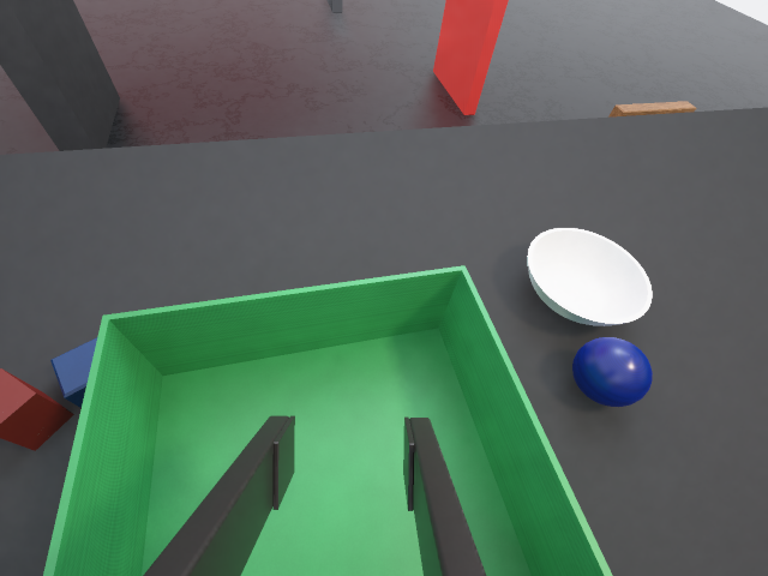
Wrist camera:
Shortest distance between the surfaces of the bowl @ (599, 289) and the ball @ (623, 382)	1.1 cm
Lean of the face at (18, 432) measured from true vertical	0°
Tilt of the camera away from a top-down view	37°
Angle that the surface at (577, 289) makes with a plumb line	90°
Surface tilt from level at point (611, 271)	53°
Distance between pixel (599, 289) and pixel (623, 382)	10.5 cm
